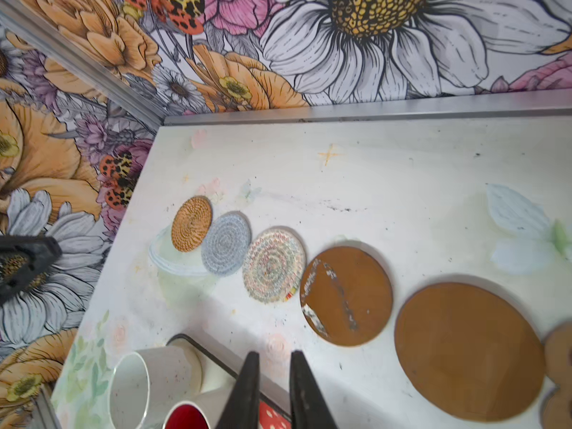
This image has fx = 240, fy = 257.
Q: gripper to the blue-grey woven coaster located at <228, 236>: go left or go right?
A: left
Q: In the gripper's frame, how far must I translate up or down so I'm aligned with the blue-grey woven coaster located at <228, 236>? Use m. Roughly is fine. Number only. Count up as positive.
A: -0.11
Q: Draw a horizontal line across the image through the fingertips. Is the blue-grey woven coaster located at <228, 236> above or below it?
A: above
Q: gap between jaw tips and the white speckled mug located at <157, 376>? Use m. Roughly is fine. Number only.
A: 0.28
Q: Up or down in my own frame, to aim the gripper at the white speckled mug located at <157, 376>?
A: down
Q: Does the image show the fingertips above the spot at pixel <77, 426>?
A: yes
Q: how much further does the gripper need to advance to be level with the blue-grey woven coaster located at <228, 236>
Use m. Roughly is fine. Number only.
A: 0.30
